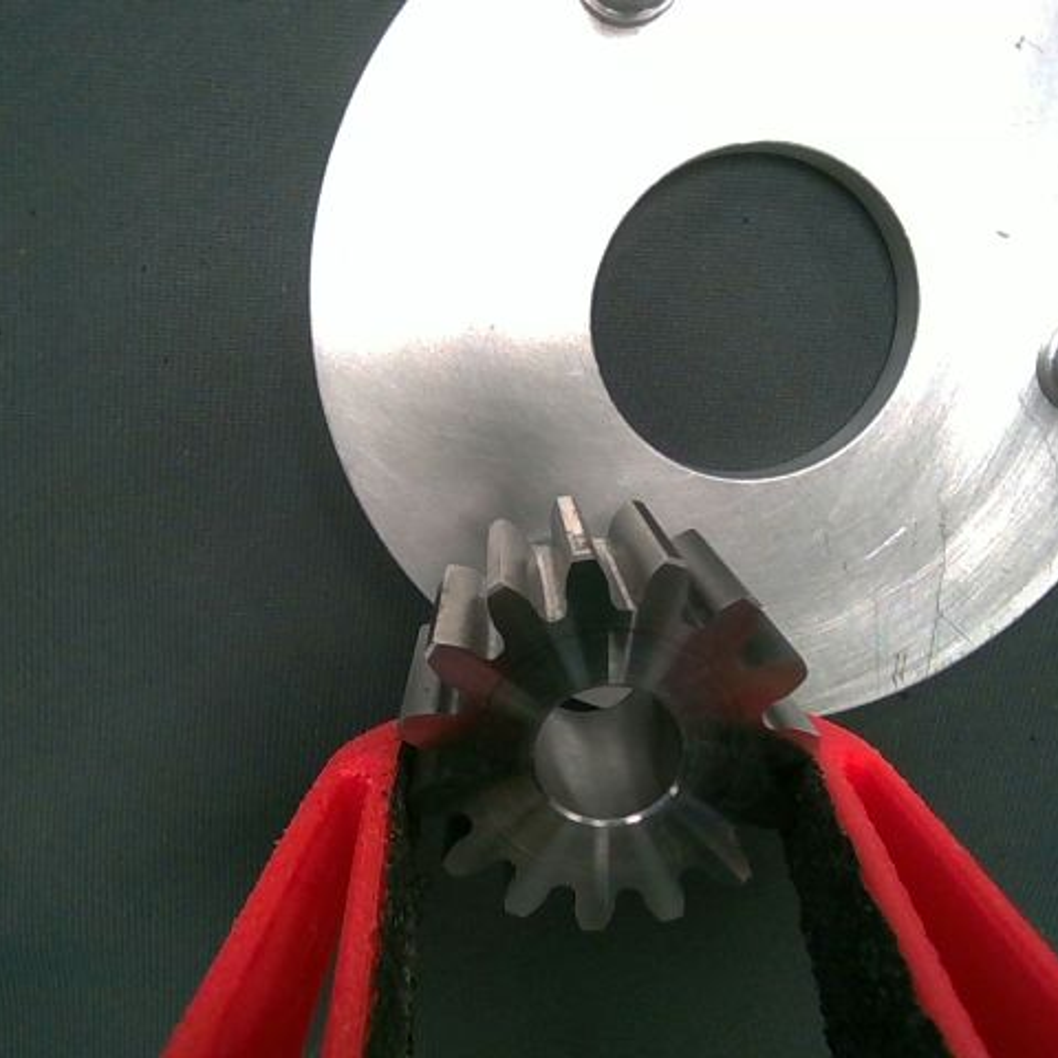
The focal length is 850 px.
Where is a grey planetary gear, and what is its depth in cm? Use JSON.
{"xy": [591, 666], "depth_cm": 8.2}
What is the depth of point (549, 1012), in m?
0.16
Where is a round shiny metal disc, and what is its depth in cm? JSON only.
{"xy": [1012, 144], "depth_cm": 11.9}
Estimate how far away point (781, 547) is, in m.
0.13
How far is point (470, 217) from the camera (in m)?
0.12
